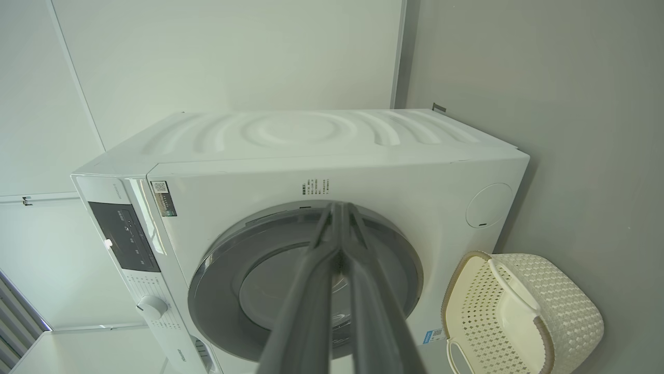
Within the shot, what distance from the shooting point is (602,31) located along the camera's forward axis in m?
0.337

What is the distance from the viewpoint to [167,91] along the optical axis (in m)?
0.812

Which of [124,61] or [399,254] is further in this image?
[124,61]

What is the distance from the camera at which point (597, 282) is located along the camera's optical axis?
0.354 m

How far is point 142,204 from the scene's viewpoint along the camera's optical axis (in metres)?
0.362

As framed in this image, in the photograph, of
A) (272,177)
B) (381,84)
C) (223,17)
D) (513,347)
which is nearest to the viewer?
(272,177)

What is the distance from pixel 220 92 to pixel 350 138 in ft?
1.858

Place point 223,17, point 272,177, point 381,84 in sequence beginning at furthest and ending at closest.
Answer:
point 381,84
point 223,17
point 272,177

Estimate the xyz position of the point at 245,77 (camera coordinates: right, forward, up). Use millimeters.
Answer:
(-275, 829, 350)

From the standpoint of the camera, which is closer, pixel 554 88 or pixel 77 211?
pixel 554 88

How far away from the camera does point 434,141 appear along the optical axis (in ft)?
1.684

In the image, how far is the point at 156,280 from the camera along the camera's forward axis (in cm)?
42.5

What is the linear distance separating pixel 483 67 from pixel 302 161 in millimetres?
489

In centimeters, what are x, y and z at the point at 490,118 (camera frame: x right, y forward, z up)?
(35.5, 56.0, 14.8)

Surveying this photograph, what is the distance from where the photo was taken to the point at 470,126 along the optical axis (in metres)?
0.624

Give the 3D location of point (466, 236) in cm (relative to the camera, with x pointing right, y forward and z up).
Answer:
(26.3, 49.4, -9.9)

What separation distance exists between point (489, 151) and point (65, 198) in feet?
4.440

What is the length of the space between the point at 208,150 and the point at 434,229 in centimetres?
42.1

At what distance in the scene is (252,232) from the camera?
1.244 ft

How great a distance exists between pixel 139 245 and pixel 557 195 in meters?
0.678

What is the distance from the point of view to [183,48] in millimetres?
769

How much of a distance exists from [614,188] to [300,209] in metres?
0.440
